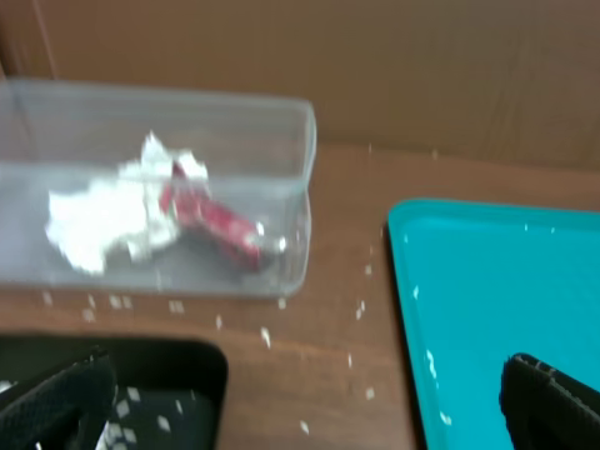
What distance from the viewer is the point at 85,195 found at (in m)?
0.296

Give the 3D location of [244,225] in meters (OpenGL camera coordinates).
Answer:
(-0.040, 0.000, -0.293)

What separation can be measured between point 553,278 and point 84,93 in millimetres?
490

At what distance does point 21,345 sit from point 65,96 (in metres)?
0.276

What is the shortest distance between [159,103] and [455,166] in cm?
38.9

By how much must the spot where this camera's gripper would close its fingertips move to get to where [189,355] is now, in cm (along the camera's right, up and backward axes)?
(-6.6, -4.3, -14.4)

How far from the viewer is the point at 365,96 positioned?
56.5cm

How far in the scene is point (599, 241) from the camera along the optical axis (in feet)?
1.356

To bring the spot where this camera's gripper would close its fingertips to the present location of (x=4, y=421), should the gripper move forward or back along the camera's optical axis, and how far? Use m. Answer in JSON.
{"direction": "back", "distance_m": 0.032}

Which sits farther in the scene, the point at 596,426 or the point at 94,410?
the point at 94,410

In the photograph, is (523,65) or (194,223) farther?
(523,65)

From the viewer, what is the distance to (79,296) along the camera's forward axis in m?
0.321

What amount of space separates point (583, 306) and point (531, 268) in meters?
0.054

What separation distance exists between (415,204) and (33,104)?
1.360 feet

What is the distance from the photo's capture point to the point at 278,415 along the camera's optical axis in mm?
248

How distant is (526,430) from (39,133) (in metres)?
0.508

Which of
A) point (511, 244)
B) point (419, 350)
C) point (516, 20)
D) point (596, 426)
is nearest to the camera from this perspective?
point (596, 426)

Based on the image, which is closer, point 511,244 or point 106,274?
point 106,274

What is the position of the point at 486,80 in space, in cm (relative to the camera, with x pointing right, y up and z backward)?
(24.7, 19.1, -52.7)

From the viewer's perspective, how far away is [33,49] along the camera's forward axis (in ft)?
2.048

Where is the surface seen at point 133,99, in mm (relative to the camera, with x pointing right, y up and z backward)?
(-170, 128, -418)

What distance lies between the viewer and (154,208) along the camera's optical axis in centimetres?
29.6

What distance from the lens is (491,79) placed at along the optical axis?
0.525 m

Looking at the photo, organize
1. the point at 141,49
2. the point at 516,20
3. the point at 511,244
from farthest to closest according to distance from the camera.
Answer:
the point at 141,49 > the point at 516,20 > the point at 511,244

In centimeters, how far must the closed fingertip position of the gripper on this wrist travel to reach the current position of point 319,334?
21.2

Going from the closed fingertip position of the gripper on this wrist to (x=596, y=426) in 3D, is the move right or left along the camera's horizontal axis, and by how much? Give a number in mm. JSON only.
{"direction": "right", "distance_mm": 47}

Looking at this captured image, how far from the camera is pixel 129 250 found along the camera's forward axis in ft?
1.079
